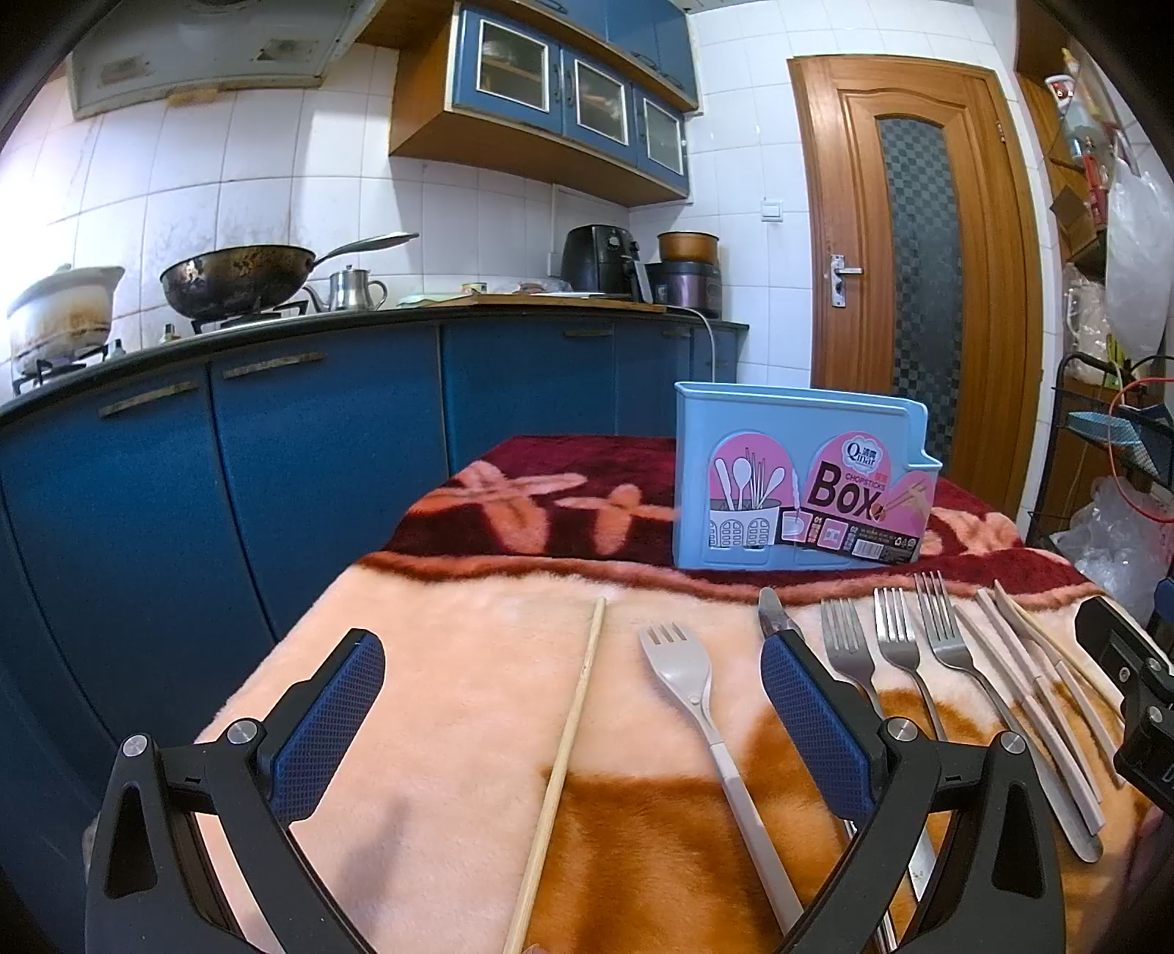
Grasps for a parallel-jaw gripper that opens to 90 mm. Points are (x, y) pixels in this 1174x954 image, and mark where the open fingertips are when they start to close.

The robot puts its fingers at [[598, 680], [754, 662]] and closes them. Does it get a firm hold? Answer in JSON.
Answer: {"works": true}

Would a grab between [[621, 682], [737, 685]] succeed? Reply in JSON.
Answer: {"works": true}

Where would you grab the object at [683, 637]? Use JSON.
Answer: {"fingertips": [[627, 680], [730, 664]]}

